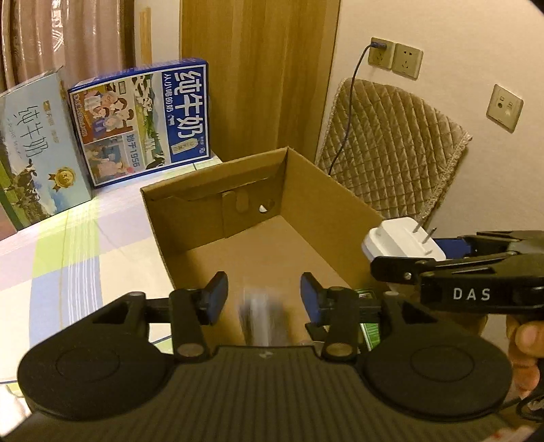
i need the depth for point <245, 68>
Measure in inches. I'd say 22.8 inches.
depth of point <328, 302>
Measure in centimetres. The depth is 10.0 centimetres.
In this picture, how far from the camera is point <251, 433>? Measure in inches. Roughly 1.4 inches.
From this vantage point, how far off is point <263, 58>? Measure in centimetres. Close to 58.8 centimetres.
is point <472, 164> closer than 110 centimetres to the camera Yes.
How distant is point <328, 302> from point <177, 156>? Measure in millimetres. I get 504 millimetres.
